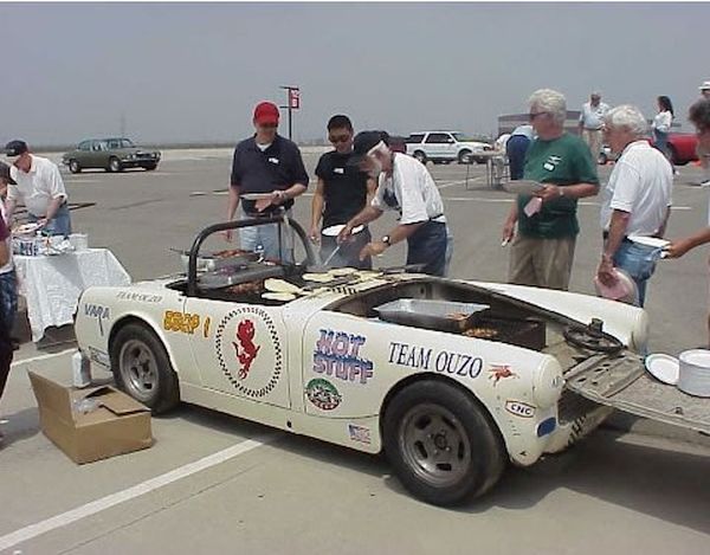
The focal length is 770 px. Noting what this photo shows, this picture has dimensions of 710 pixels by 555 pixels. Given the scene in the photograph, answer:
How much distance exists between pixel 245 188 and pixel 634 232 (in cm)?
297

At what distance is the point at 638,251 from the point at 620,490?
4.78 ft

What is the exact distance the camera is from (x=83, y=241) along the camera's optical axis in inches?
263

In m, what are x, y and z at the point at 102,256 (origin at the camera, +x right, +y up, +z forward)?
(-2.21, 0.19, 6.75)

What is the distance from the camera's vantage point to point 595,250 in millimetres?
10469

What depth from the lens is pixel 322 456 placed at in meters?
4.07

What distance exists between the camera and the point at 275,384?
388 centimetres

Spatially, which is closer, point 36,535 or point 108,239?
point 36,535

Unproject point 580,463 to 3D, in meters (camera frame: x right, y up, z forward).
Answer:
(1.15, -0.95, 3.95)

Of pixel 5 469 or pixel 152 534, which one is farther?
pixel 5 469

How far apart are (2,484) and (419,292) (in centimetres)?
240

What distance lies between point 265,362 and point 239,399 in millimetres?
321

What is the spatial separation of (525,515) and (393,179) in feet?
7.58

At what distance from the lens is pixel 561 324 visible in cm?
414

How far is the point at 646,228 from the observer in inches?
175

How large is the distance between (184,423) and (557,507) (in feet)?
7.37

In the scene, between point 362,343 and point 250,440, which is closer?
point 362,343

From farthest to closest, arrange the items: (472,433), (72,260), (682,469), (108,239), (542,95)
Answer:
1. (108,239)
2. (72,260)
3. (542,95)
4. (682,469)
5. (472,433)

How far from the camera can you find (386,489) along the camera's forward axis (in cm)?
366

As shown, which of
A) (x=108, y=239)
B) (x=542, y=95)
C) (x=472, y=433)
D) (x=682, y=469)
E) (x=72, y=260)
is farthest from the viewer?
(x=108, y=239)

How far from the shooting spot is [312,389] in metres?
3.72

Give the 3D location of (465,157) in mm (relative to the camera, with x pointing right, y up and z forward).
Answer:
(4888, 5280, 34156)

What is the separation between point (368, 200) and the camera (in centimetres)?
592
